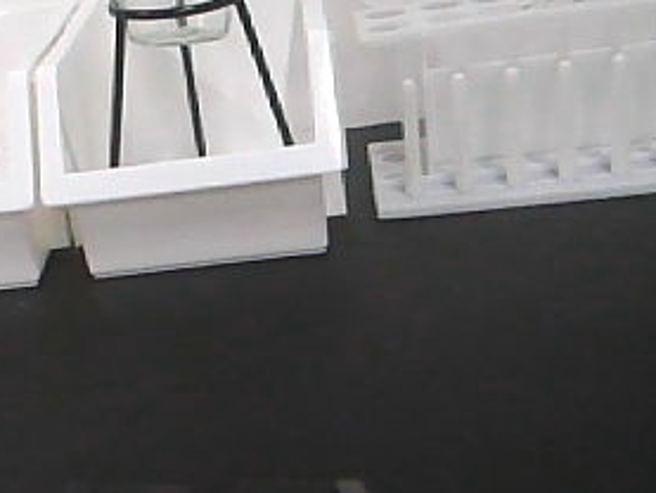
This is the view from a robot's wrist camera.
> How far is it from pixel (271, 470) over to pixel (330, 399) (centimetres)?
~5.3 cm
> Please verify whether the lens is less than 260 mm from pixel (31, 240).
No
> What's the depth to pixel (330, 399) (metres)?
~0.491 m
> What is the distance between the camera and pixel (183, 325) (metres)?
~0.565 m
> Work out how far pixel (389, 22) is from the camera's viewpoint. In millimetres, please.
~671 mm
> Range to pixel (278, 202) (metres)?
~0.604 m
